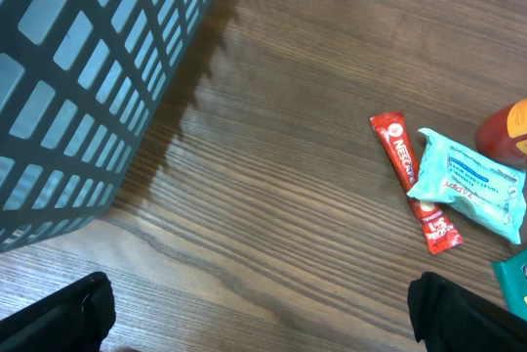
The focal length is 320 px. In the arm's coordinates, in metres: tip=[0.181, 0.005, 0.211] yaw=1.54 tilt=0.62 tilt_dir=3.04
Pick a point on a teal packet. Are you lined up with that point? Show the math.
Teal packet: at (464, 181)
Going straight down, the gripper lands at: (254, 246)
Offset right in the image ≈ 0.200 m
Offset up in the image ≈ 0.064 m
Image right, in the arm's axes = (cos(yaw), sin(yaw)) = (cos(1.54), sin(1.54)) = (0.031, 1.000)
Image up, in the arm's axes = (-sin(yaw), cos(yaw)) = (-1.000, 0.031)
Move = offset right × image right + offset up × image up = 0.200 × (0.031, 1.000) + 0.064 × (-1.000, 0.031) = (-0.058, 0.202) m
Target = tip + move = (0.181, 0.005) + (-0.058, 0.202) = (0.123, 0.207) m
Length of the move = √((-0.058)² + 0.202²) = 0.210 m
Lined up (within 0.02 m)? 0.210 ≥ 0.02, so no
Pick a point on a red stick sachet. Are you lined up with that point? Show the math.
Red stick sachet: at (442, 234)
Going straight down, the gripper lands at: (254, 246)
Offset right in the image ≈ 0.189 m
Offset up in the image ≈ 0.014 m
Image right, in the arm's axes = (cos(yaw), sin(yaw)) = (cos(1.54), sin(1.54)) = (0.031, 1.000)
Image up, in the arm's axes = (-sin(yaw), cos(yaw)) = (-1.000, 0.031)
Move = offset right × image right + offset up × image up = 0.189 × (0.031, 1.000) + 0.014 × (-1.000, 0.031) = (-0.008, 0.189) m
Target = tip + move = (0.181, 0.005) + (-0.008, 0.189) = (0.173, 0.194) m
Length of the move = √((-0.008)² + 0.189²) = 0.189 m
Lined up (within 0.02 m)? 0.189 ≥ 0.02, so no
